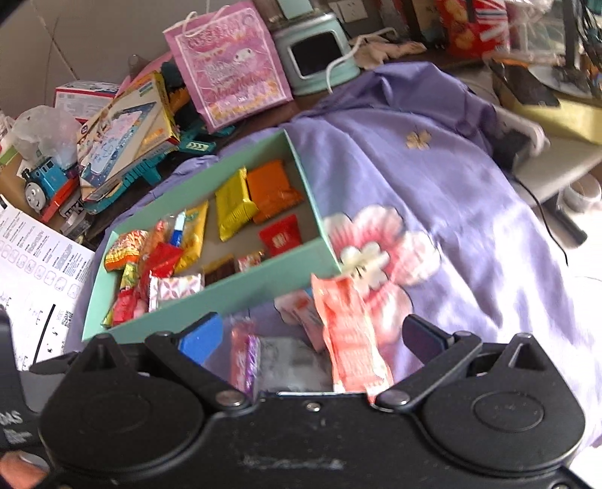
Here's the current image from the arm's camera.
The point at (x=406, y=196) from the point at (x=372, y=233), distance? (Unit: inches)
roughly 2.6 inches

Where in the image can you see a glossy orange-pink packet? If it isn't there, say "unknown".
(x=348, y=330)

